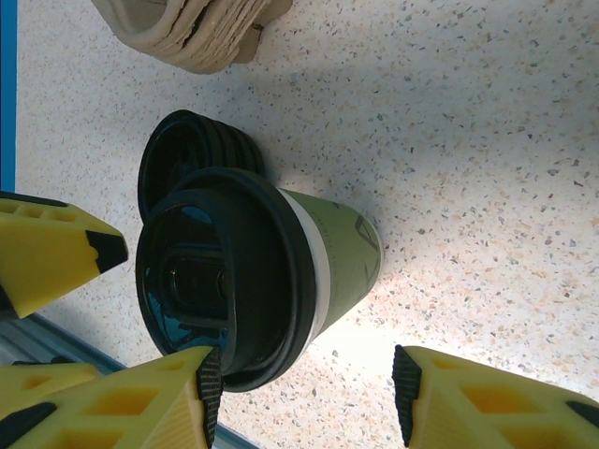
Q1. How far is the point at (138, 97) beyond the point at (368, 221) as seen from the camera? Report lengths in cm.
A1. About 12.8 centimeters

